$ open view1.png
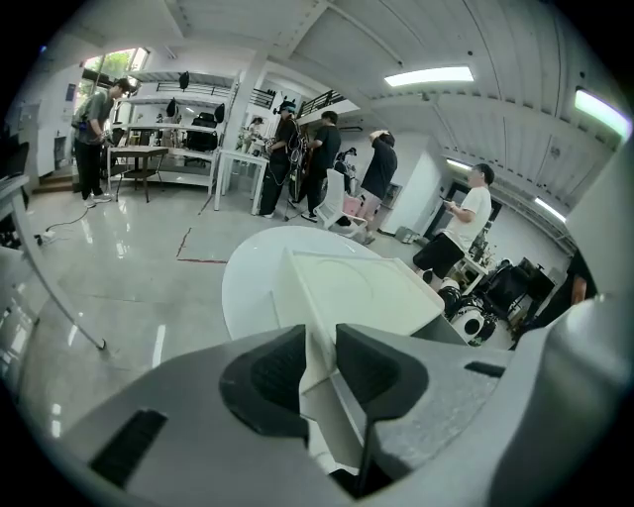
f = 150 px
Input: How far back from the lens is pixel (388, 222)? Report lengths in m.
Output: Its depth is about 3.72 metres.
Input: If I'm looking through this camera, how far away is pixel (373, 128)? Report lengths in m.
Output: The camera is 3.75 metres from pixel (373, 128).
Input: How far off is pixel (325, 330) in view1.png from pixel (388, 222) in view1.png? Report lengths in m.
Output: Estimated: 4.15 metres.
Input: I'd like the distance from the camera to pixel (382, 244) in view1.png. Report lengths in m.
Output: I'd estimate 3.19 metres.
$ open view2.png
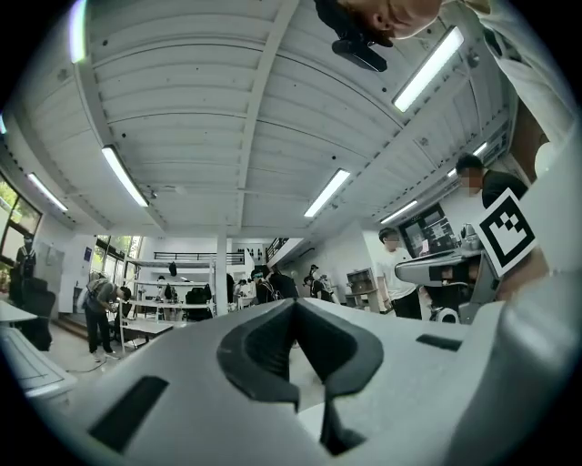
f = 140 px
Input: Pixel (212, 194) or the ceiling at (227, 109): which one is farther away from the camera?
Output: The farther one is pixel (212, 194).
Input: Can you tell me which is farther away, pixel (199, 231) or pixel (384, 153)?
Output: That would be pixel (199, 231).
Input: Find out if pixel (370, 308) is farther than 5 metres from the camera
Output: no
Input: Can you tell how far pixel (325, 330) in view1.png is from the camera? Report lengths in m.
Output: Roughly 0.11 metres.
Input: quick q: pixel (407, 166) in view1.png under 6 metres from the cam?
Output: yes
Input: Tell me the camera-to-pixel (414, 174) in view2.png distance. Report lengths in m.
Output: Pixel (414, 174) in view2.png sits about 2.46 metres away.
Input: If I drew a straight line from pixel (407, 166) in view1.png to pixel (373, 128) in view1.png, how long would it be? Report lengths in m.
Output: Roughly 1.95 metres in a straight line.
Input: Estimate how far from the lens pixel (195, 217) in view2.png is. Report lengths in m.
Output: Maybe 2.83 metres.
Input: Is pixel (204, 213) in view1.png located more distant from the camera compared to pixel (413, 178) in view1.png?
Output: no
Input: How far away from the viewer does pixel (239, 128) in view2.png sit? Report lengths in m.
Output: Its depth is about 1.35 metres.
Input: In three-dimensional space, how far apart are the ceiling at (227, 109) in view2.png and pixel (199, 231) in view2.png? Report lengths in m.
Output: Around 2.90 metres, point to point.
